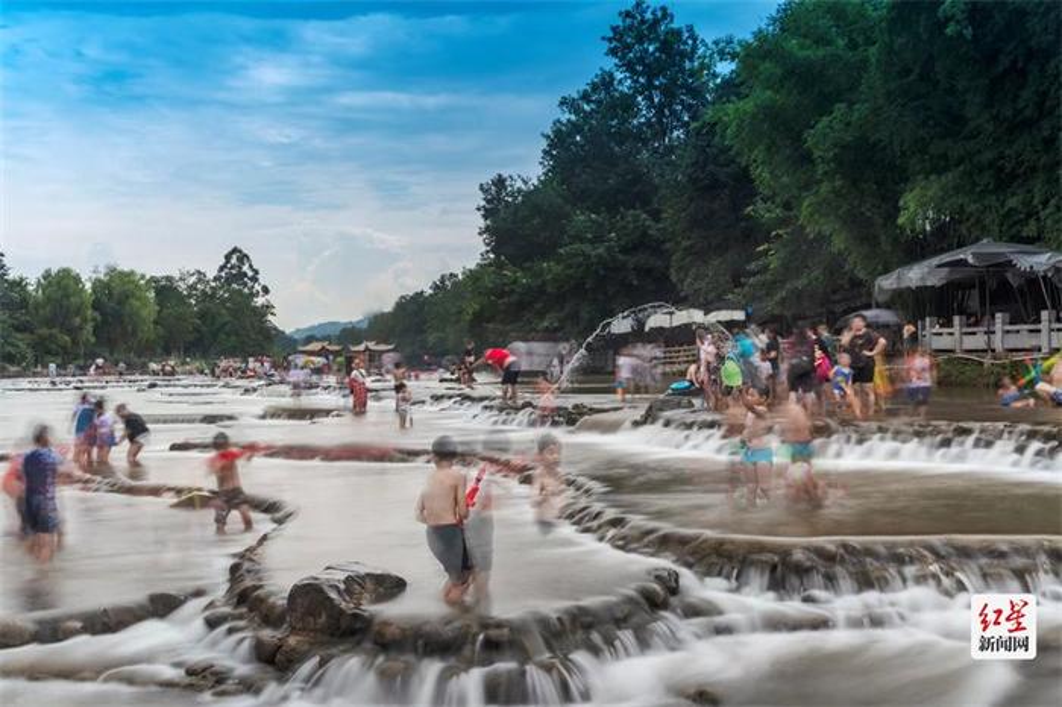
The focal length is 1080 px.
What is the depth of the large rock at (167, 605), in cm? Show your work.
Opposite edges: (147, 604), (187, 600)
Actual size ≈ 35.8 cm
Size in pixels = √((187 − 147)² + (604 − 600)²) = 40 px
Distance = focal length × actual size / size in pixels = 1080 × 35.8 / 40 = 966.6 cm
